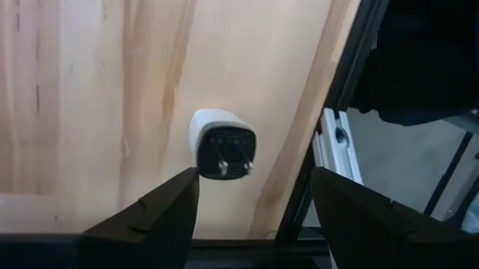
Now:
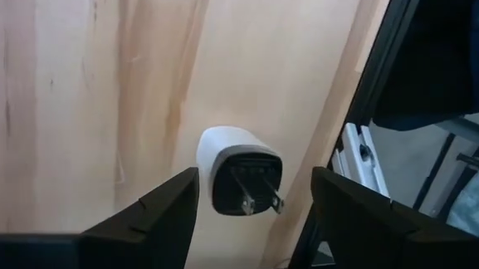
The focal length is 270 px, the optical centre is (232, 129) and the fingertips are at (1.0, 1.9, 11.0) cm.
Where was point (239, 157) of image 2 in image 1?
[218, 130]
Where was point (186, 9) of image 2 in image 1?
[178, 10]
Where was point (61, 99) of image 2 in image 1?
[79, 83]
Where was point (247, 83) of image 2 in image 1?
[231, 72]
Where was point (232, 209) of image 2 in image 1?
[213, 174]
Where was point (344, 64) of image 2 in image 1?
[320, 55]
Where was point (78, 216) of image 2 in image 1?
[91, 182]
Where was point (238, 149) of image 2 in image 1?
[218, 123]
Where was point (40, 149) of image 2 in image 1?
[62, 125]
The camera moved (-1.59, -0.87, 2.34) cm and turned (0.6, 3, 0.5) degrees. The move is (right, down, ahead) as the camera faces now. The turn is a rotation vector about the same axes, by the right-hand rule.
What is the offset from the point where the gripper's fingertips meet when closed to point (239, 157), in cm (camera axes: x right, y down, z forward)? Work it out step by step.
Same point in image 1: (218, 130)
Lens distortion: small
With the camera's turn undone = (218, 130) rotated by (-0.6, -3, -0.5) degrees = (204, 133)
Disparity in x = 204 - 239 = -35 px
Pixels from centre = 204 - 232 = -28 px
Depth = (focal length × move right - pixels from centre × move ahead) / disparity = (270 × (-1.59) - (-28) × 2.34) / (-35) = (-429.3 - (-65.52)) / (-35) = -363.78 / (-35) = 10.4 cm
Right of the camera = (x - centre x) × depth / focal length = (239 - 232) × 10.4 / 270 = 0.3 cm
Down from the camera = (y - centre y) × depth / focal length = (157 - 129) × 10.4 / 270 = 1.1 cm
From the fingertips = (right, down, depth) - fingertips = (0.3, 1.1, 10.4) - (1.0, 1.9, 11.0) = (-0.7, -0.8, -0.6) cm
If I closed now, would that point be between the fingertips? yes
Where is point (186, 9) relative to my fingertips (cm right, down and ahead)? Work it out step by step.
Same point in image 1: (178, 10)
Lens distortion: small
With the camera's turn undone = (178, 10) rotated by (-0.6, -3, -0.5) degrees = (162, 12)
Disparity in x = 162 - 186 = -24 px
Pixels from centre = 162 - 232 = -70 px
Depth = (focal length × move right - pixels from centre × move ahead) / disparity = (270 × (-1.59) - (-70) × 2.34) / (-24) = (-429.3 - (-163.8)) / (-24) = -265.5 / (-24) = 11.1 cm
Right of the camera = (x - centre x) × depth / focal length = (186 - 232) × 11.1 / 270 = -1.9 cm
Down from the camera = (y - centre y) × depth / focal length = (9 - 129) × 11.1 / 270 = -4.9 cm
From the fingertips = (right, down, depth) - fingertips = (-1.9, -4.9, 11.1) - (1.0, 1.9, 11.0) = (-2.9, -6.8, 0.1) cm
If I closed now, would that point be between the fingertips? no
